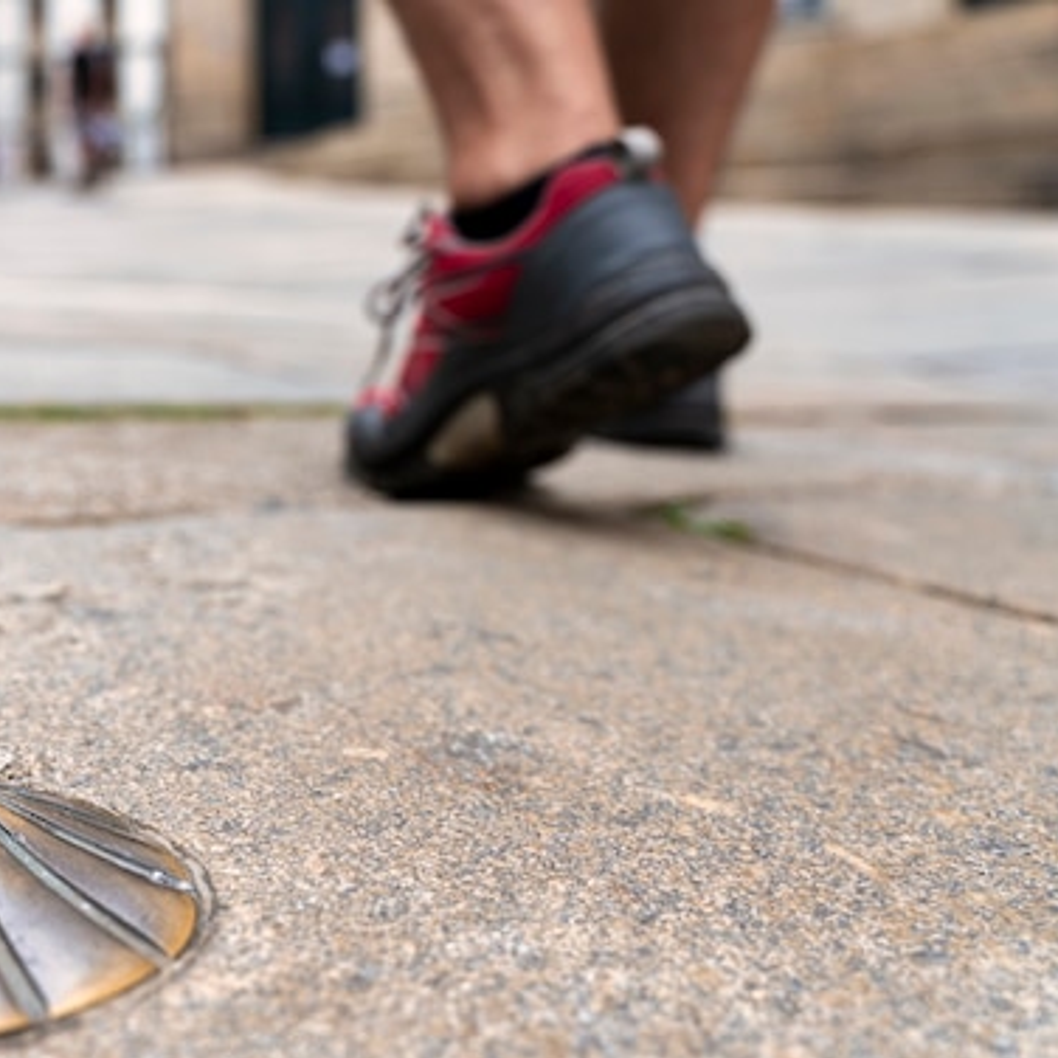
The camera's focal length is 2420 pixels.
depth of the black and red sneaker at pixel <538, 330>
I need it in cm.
111.3 centimeters.

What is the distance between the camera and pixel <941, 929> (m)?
0.743 meters.

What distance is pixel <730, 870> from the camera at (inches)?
30.4 inches.

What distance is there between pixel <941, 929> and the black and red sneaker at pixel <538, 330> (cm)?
43.7 centimeters.

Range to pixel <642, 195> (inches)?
43.2 inches.

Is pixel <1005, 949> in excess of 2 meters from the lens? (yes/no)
No.

